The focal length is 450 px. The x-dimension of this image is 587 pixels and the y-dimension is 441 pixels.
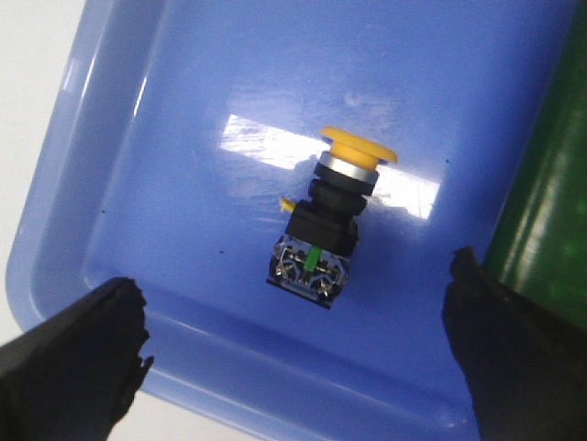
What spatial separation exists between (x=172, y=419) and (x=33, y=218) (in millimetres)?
126

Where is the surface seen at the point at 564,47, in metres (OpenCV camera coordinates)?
(0.100, -0.056, 0.167)

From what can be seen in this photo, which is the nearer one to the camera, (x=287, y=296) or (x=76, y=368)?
(x=76, y=368)

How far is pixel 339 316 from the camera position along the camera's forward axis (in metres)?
0.233

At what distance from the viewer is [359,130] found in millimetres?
227

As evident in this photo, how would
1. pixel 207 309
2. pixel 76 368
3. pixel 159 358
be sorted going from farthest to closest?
1. pixel 207 309
2. pixel 159 358
3. pixel 76 368

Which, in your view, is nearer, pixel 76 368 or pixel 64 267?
pixel 76 368

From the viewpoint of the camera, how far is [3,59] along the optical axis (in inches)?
9.65

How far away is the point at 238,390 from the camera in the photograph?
8.55 inches

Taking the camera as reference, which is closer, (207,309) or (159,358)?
(159,358)

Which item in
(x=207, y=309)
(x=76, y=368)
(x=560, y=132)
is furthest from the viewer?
(x=207, y=309)

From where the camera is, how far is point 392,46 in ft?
0.733

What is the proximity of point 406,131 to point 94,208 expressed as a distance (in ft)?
0.545

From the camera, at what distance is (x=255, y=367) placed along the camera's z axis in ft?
0.766

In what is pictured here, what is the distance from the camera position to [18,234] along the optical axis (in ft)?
0.722

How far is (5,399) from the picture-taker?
0.199 ft

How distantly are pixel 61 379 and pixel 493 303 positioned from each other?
0.078 m

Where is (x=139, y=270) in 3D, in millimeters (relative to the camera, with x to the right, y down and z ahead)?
(-83, 38, 243)

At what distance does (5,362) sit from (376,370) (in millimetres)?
197

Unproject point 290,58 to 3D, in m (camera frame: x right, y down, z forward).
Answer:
(-0.002, -0.072, 0.229)

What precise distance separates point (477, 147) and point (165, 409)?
210 millimetres

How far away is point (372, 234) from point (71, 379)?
0.566 ft

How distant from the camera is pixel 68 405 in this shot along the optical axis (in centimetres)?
7.5
